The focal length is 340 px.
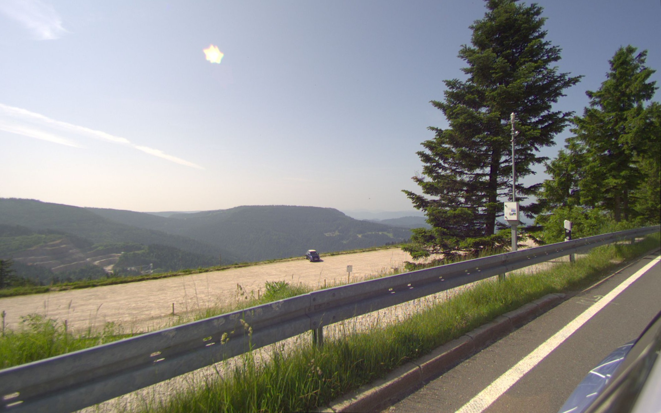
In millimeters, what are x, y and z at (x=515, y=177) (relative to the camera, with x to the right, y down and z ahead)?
(7645, -975, 13773)

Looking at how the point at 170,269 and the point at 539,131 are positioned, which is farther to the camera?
the point at 170,269

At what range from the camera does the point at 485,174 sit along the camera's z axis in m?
16.1

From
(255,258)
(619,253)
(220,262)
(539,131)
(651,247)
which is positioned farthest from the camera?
(255,258)

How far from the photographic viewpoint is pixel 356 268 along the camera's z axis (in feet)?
157

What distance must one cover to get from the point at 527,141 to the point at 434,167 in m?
3.73

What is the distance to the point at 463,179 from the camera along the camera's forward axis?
1803 centimetres

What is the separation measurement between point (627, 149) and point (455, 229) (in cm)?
2370

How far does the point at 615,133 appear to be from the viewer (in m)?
28.5

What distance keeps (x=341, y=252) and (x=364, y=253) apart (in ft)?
13.4

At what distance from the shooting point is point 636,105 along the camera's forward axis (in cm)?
2757

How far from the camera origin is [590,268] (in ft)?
26.0

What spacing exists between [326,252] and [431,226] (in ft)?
148

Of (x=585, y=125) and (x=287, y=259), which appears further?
(x=287, y=259)

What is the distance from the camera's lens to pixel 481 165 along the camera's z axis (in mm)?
15785

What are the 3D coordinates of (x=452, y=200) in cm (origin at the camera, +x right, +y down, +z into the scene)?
(632, -9, 1703)

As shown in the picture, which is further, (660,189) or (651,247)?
(660,189)

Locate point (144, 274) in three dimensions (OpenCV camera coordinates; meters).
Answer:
(-22.97, 8.81, 43.28)

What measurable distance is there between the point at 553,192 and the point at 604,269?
55.8 feet

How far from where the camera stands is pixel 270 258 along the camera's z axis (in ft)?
178

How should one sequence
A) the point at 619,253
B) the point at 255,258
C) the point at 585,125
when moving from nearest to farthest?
the point at 619,253 → the point at 585,125 → the point at 255,258

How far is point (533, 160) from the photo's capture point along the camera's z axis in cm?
1536

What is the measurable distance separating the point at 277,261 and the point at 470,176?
4095 cm
